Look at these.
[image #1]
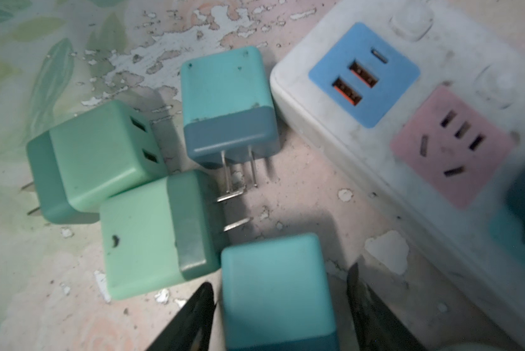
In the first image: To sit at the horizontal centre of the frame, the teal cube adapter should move right.
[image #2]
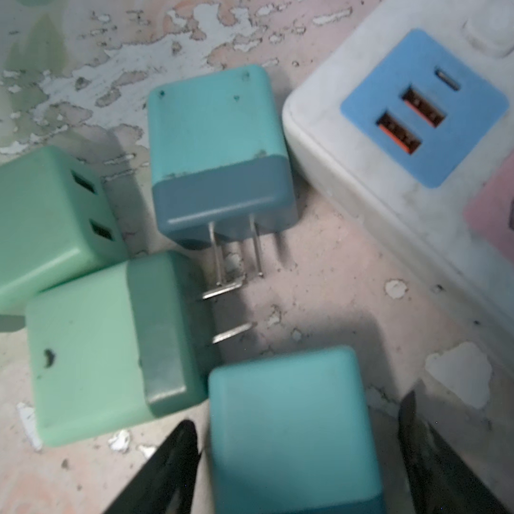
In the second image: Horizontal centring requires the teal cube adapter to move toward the right.
